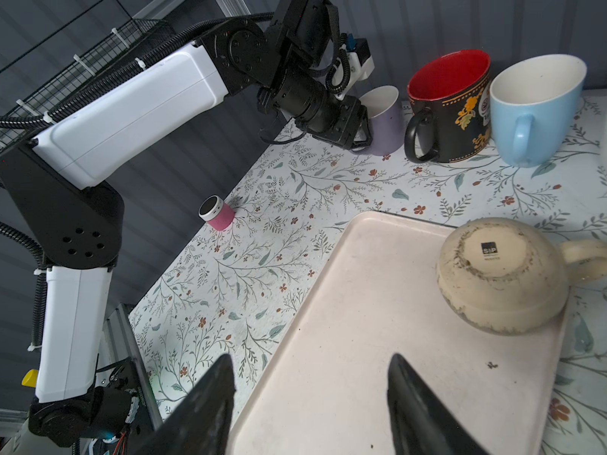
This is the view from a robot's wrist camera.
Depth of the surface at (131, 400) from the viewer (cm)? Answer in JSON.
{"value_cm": 43.6}

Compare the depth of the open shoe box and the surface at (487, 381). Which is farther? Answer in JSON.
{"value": null}

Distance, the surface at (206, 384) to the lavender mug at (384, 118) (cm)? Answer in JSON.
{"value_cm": 43.2}

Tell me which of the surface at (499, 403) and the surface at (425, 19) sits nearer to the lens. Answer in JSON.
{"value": "surface at (499, 403)"}

